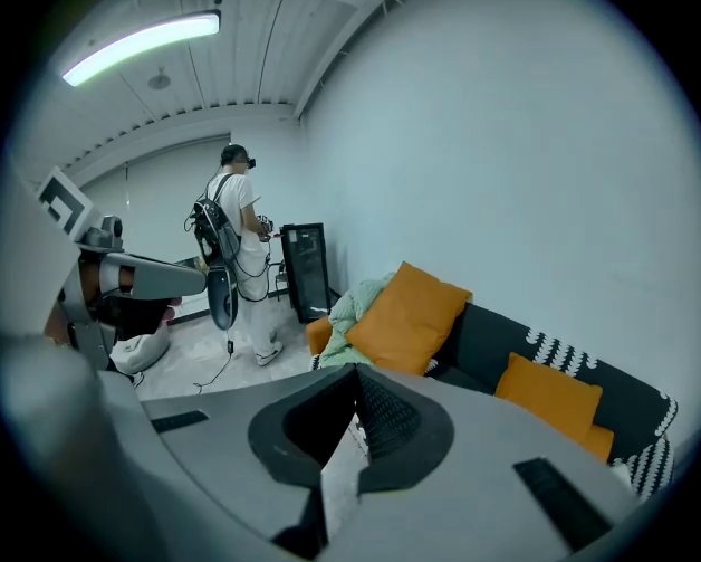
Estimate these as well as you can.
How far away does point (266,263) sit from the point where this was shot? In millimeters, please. 1135 millimeters.
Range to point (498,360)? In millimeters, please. 530 millimeters.
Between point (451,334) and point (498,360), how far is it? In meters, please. 0.245 meters.
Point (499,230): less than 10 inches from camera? No.
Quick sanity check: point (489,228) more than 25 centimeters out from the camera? Yes.
